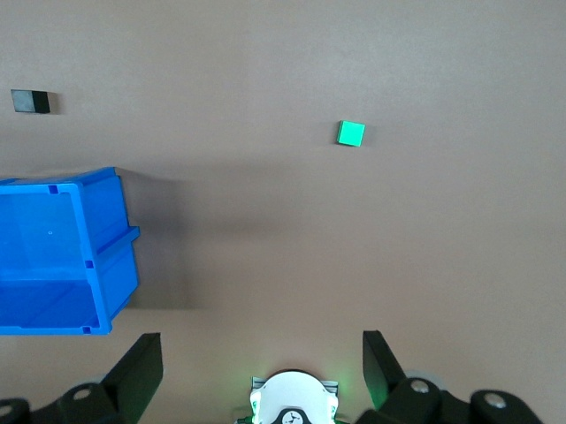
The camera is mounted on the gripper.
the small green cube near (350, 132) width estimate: 38 millimeters.
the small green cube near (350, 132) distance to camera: 549 millimeters.
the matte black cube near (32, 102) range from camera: 556 millimeters.
